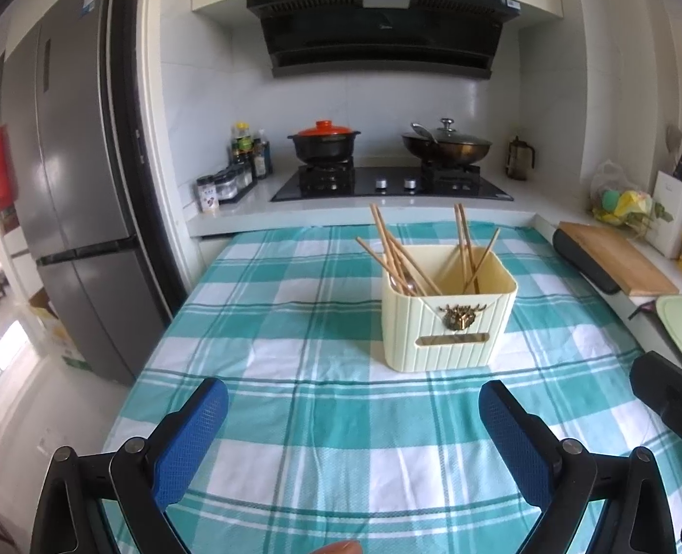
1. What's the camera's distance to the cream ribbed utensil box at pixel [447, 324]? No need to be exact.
33 centimeters
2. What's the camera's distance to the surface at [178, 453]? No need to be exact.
7 centimeters
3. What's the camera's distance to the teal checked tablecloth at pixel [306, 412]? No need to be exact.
34 centimeters
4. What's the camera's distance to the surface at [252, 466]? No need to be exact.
28 centimeters
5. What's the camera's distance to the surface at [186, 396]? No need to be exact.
36 centimeters
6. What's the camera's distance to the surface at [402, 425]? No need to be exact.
31 centimeters
